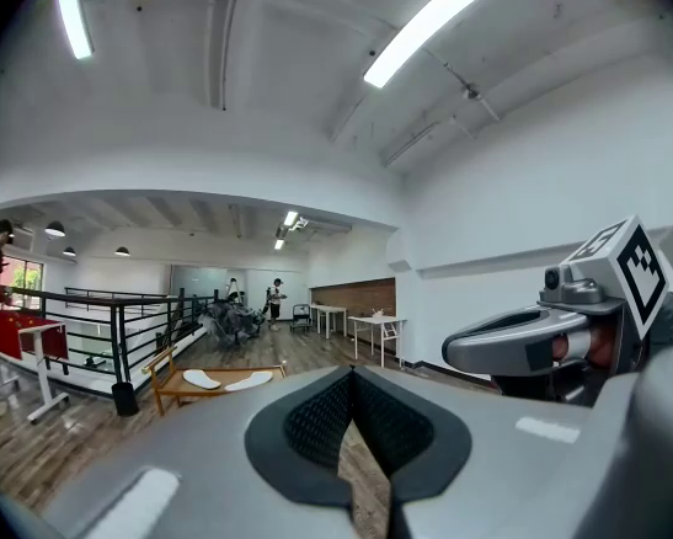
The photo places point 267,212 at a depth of 498 cm.
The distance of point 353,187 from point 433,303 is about 195 cm.
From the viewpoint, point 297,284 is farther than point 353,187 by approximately 438 cm.
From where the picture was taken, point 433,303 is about 234 cm away.
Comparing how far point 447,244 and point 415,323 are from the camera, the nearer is point 447,244.
